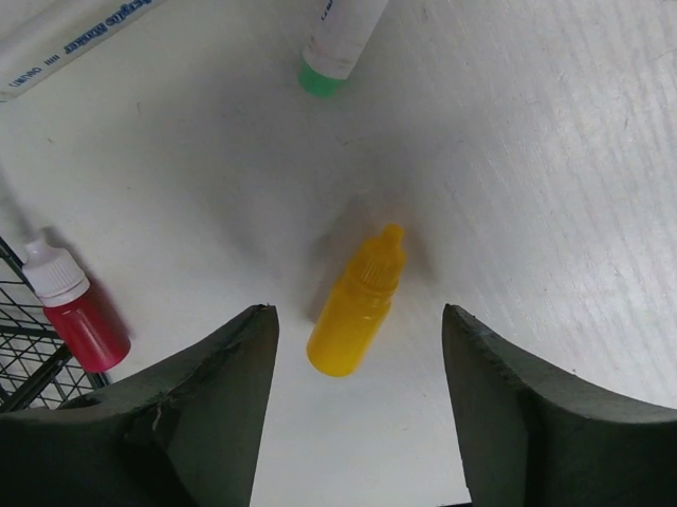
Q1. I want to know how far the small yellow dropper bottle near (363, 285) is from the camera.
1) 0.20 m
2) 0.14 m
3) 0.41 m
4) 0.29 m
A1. 2

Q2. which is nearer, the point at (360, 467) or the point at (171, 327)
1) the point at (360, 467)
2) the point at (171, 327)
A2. 2

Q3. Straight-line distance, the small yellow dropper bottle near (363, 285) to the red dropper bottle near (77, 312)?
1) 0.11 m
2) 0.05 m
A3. 1

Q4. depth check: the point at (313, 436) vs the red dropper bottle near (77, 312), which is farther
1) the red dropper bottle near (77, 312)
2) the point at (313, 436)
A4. 2

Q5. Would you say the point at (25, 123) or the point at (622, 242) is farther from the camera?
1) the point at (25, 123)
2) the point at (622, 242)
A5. 1

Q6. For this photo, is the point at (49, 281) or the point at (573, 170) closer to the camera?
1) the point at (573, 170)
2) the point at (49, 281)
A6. 1

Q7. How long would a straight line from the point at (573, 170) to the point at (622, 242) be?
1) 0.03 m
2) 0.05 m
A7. 1

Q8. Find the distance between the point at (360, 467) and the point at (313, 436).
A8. 0.03 m

